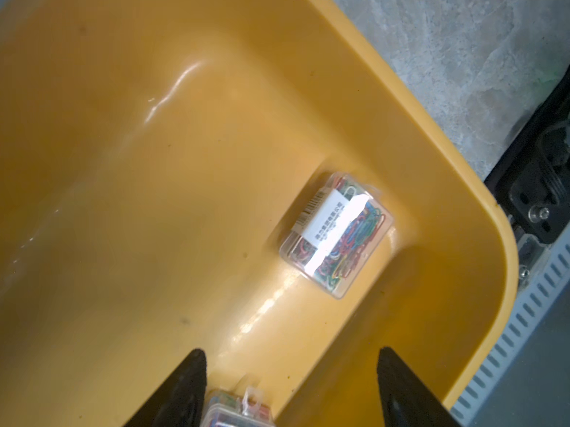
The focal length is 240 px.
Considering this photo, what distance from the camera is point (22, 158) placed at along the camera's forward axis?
114 millimetres

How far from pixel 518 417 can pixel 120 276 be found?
1.196ft

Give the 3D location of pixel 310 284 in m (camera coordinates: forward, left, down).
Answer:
(0.179, -0.019, 0.049)

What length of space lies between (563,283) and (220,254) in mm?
310

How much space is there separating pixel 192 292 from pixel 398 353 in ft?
0.464

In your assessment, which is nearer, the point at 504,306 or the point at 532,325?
the point at 504,306

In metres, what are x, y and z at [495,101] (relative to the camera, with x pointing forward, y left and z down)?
(0.197, -0.172, -0.086)

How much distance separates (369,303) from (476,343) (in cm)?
7.0

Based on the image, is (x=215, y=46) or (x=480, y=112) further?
(x=480, y=112)

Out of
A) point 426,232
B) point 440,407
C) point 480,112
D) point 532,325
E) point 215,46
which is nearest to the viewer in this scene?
point 440,407

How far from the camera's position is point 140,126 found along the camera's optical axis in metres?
0.152

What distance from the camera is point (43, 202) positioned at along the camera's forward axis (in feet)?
0.453

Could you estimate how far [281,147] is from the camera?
168mm

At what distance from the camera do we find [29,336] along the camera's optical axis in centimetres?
15.3

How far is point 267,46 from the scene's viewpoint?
5.48 inches

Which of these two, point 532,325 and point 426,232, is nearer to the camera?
point 426,232

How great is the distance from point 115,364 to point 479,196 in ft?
0.773

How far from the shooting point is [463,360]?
5.01 inches

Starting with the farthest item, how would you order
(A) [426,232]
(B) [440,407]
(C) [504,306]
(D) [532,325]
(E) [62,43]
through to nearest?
(D) [532,325], (A) [426,232], (C) [504,306], (E) [62,43], (B) [440,407]

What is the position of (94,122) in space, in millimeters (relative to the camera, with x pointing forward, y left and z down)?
(130, 99, -44)

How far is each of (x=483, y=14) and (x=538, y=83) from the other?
74 mm

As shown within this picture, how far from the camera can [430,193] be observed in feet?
0.469

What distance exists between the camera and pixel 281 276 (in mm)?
175
